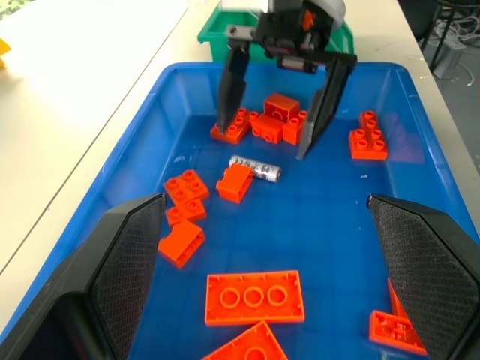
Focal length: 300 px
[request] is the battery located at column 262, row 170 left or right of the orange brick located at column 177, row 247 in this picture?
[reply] right
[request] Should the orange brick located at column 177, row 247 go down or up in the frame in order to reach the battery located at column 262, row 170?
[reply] up
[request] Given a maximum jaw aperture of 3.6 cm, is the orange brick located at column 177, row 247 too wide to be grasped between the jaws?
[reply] nope
